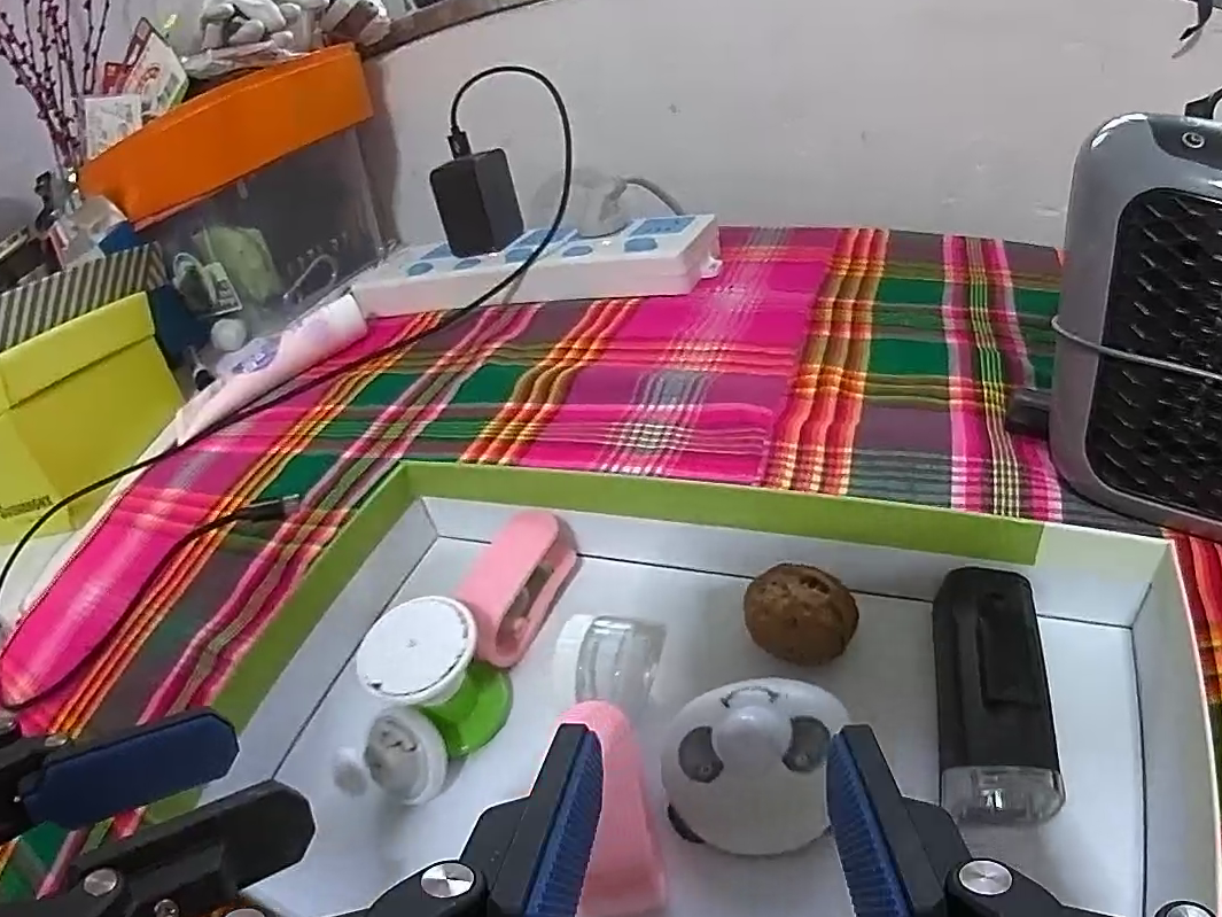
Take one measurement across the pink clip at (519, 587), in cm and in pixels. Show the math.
Actual size ~ 2.6 cm
Edges: (480, 558), (550, 610)
Size in pixels = sqrt((550 - 480)**2 + (610 - 558)**2) = 87 px
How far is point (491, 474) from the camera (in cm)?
21.4
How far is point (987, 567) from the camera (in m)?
0.18
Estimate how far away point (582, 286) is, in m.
0.39
